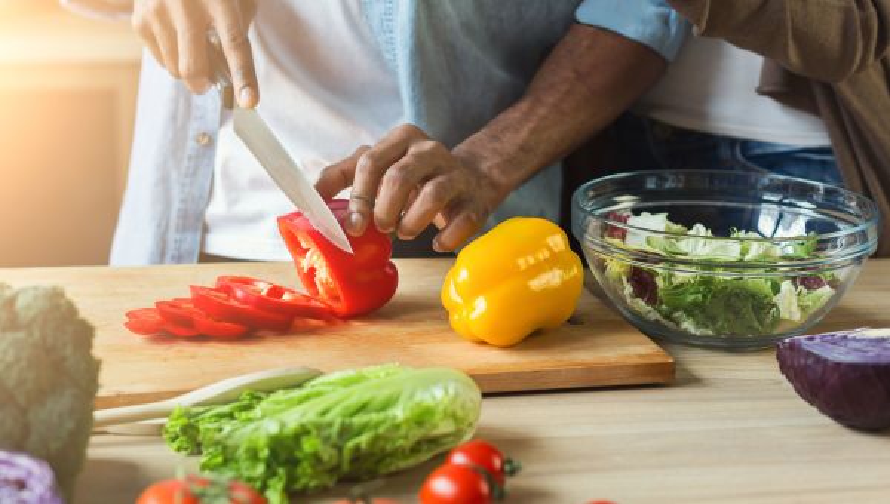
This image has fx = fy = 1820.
Prompt: What distance is the point at [168, 48] from the camera at? [feet]
Response: 4.9 feet

Prompt: Find out if the yellow bell pepper near [513, 282] is farther than 2.1 feet from the camera
Response: yes

Prompt: How much distance separates the camera from the kitchen knife near [276, 154]? [feet]
Response: 4.6 feet

Prompt: Where along the depth axis is the glass bowl, counting from the camera? [feet]
Response: 4.3 feet

Prompt: Find the distance between the point at [622, 251] and the camera. [feet]
Response: 4.4 feet

Prompt: Quick one: depth of the point at [778, 103]? [feet]
Response: 5.4 feet

Prompt: How far is the point at [144, 239] from where the picture was taken? [feet]
Response: 5.9 feet

Prompt: How far is the yellow bell pepper near [513, 282] from the glass bowl near [723, 251]? [feet]
Response: 0.5 feet

